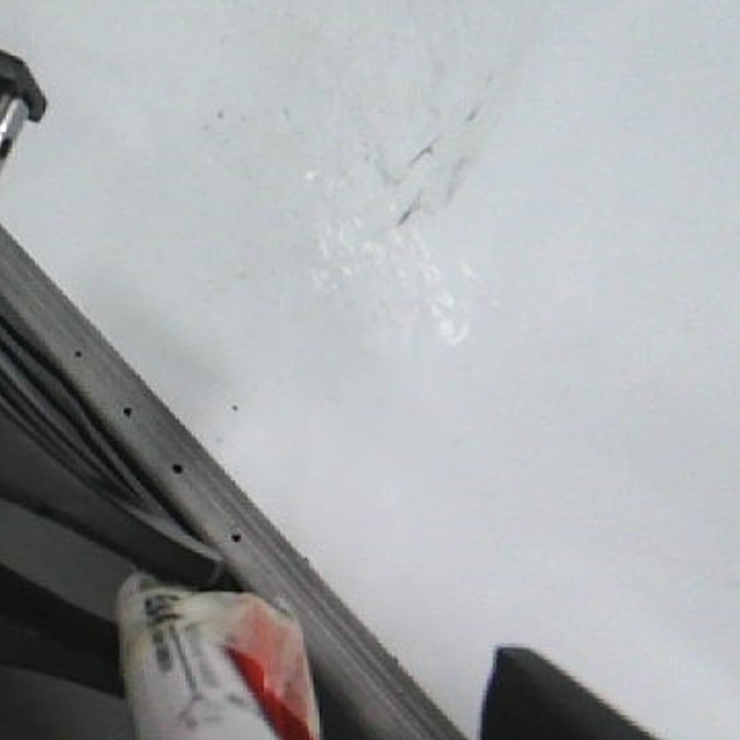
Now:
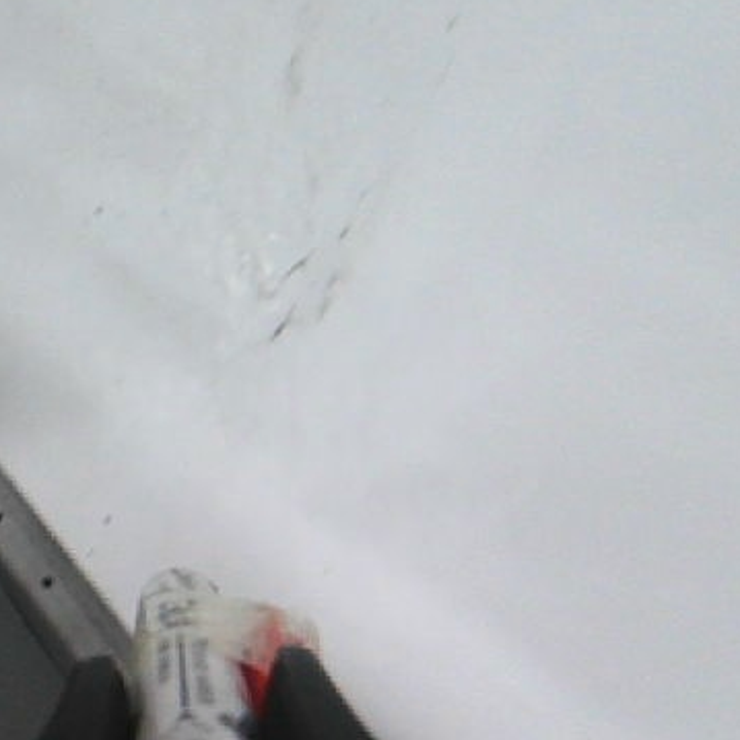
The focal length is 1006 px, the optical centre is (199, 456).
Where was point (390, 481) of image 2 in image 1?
[518, 350]
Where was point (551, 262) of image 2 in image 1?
[681, 128]
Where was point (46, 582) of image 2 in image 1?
[177, 468]
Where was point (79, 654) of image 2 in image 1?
[211, 533]
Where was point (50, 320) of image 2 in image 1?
[174, 223]
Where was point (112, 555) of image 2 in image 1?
[240, 440]
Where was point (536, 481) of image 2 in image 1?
[667, 339]
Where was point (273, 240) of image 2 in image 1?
[398, 128]
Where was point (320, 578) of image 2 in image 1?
[448, 446]
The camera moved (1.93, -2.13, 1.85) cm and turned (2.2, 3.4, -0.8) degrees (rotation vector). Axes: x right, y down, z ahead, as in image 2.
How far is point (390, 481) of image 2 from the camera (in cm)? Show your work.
Same point in image 1: (518, 350)
Lens distortion: small
Without the rotation = (518, 350) rotated by (-2.2, -3.4, 0.8) degrees = (454, 394)
Disparity in y = 394 - 481 = -87 px
Pixels from centre = 394 - 456 = -62 px
Depth = (focal length × move down - pixels from centre × move ahead) / disparity = (1006 × (-2.13) - (-62) × 1.85) / (-87) = (-2142.78 - (-114.7)) / (-87) = -2028.08 / (-87) = 23.3 cm
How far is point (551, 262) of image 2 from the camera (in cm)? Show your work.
Same point in image 1: (681, 128)
Lens distortion: small
Without the rotation = (681, 128) rotated by (-2.2, -3.4, 0.8) degrees = (609, 184)
Disparity in y = 184 - 262 = -78 px
Pixels from centre = 184 - 456 = -272 px
Depth = (focal length × move down - pixels from centre × move ahead) / disparity = (1006 × (-2.13) - (-272) × 1.85) / (-78) = (-2142.78 - (-503.2)) / (-78) = -1639.58 / (-78) = 21.0 cm
